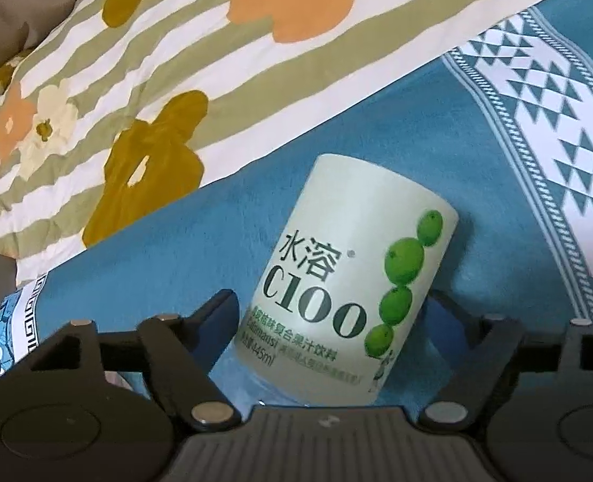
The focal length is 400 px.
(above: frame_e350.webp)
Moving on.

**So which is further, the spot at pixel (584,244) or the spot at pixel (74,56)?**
the spot at pixel (74,56)

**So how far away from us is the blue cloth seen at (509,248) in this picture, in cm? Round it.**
approx. 16 cm

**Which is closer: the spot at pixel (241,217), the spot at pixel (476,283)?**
the spot at pixel (476,283)

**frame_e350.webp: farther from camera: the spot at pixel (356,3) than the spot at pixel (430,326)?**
yes

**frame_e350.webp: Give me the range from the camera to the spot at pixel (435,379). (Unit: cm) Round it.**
approx. 16 cm

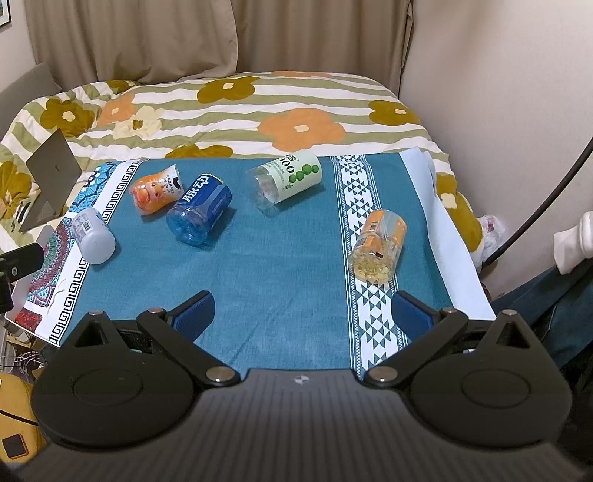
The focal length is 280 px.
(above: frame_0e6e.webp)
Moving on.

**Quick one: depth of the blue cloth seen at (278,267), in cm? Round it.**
approx. 36 cm

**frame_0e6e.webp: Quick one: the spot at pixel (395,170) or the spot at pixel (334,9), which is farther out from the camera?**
the spot at pixel (334,9)

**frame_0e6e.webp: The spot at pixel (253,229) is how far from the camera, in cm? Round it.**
approx. 40 cm

